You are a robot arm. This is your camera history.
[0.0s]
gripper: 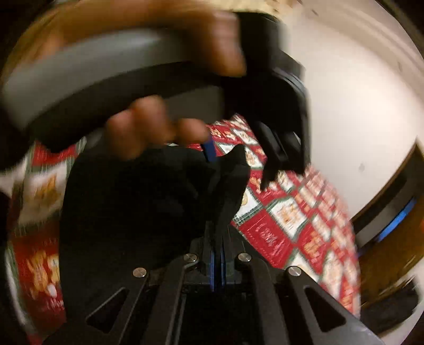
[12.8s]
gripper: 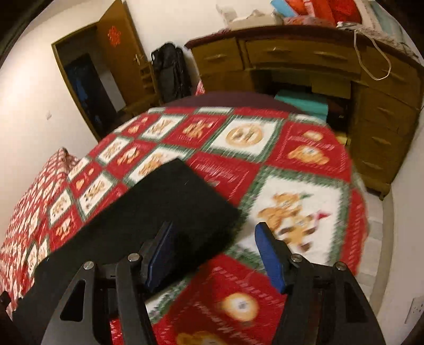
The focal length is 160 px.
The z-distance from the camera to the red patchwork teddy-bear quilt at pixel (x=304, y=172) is 14 cm.
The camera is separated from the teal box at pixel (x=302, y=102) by 63 cm.
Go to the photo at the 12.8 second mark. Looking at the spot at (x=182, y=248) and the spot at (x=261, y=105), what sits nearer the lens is the spot at (x=182, y=248).
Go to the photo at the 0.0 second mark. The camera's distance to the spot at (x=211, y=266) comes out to 7 cm.
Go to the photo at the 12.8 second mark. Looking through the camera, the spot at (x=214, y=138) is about 23 cm away.
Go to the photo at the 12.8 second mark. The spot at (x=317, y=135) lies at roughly 17 cm from the camera.
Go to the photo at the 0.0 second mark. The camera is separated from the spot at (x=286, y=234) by 25 cm.
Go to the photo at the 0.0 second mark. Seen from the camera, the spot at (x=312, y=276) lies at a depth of 20 cm.
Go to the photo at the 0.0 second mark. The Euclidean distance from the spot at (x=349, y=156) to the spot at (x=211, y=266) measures 220 cm.
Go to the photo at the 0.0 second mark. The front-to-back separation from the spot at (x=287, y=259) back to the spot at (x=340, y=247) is 15 cm.
